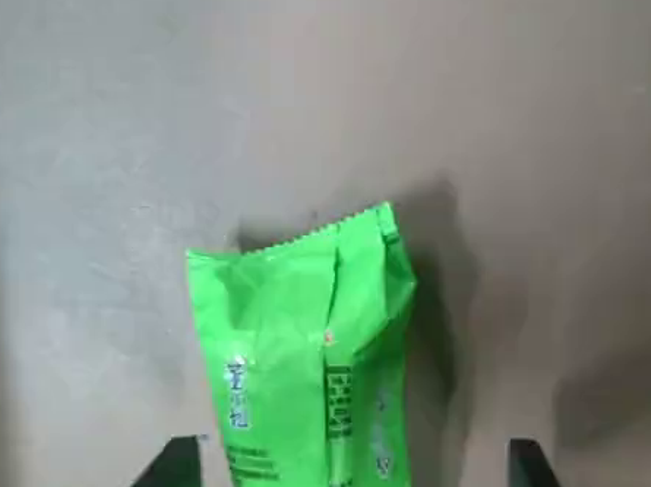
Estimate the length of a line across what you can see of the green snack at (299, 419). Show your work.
Actual span: about 4.5 cm
Endpoints: (222, 434), (404, 399)
Apparent span = sqrt((404 - 222)^2 + (434 - 399)^2) = 185 px
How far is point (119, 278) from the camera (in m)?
0.169
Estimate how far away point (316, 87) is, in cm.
14.9
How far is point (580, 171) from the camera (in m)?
0.144
